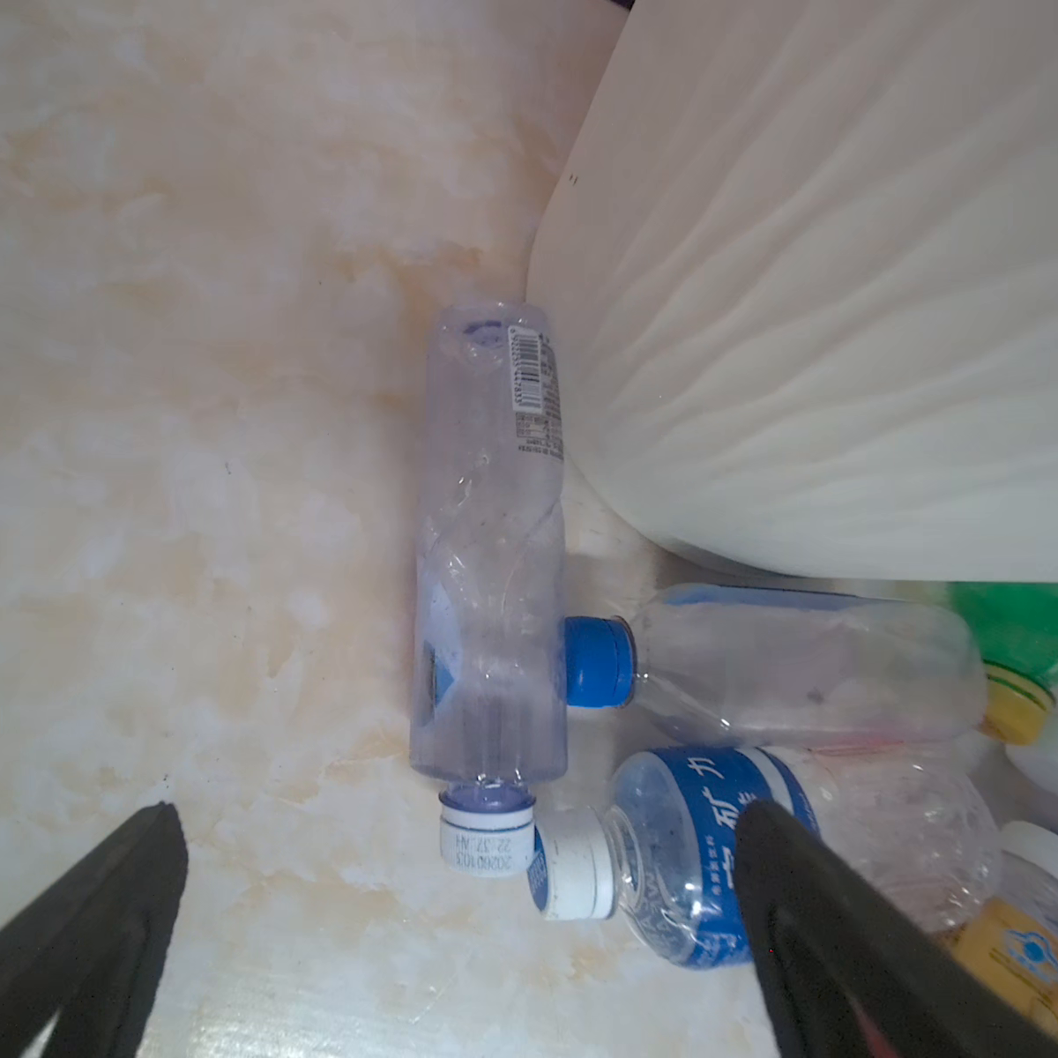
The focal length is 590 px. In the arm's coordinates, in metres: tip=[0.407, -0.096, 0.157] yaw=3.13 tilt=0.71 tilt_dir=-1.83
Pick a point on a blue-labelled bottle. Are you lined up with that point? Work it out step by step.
Blue-labelled bottle: at (487, 718)
Spot straight below the gripper: (373, 730)
Gap right in the picture: about 0.032 m
Gap up in the picture: about 0.007 m
Picture right, in the arm's axes = (cos(yaw), sin(yaw)) = (cos(3.13), sin(3.13)) = (-1.000, 0.012)
Picture up, in the arm's axes = (-sin(yaw), cos(yaw)) = (-0.012, -1.000)
Move = gap right * picture right + gap up * picture up = 0.032 * (-1.000, 0.012) + 0.007 * (-0.012, -1.000) = (-0.032, -0.007) m
Goal = tip + move = (0.407, -0.096) + (-0.032, -0.007) = (0.375, -0.103) m
Length of the move = sqrt((-0.032)^2 + (-0.007)^2) = 0.033 m
Lined up (within 0.02 m)? 0.033 >= 0.02, so no
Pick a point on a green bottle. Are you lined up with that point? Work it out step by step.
Green bottle: at (1046, 629)
Spot straight below the gripper: (373, 730)
Gap right in the picture: about 0.281 m
Gap up in the picture: about 0.033 m
Picture right, in the arm's axes = (cos(yaw), sin(yaw)) = (cos(3.13), sin(3.13)) = (-1.000, 0.012)
Picture up, in the arm's axes = (-sin(yaw), cos(yaw)) = (-0.012, -1.000)
Move = gap right * picture right + gap up * picture up = 0.281 * (-1.000, 0.012) + 0.033 * (-0.012, -1.000) = (-0.281, -0.030) m
Goal = tip + move = (0.407, -0.096) + (-0.281, -0.030) = (0.126, -0.126) m
Length of the move = sqrt((-0.281)^2 + (-0.030)^2) = 0.283 m
Lined up (within 0.02 m)? 0.283 >= 0.02, so no
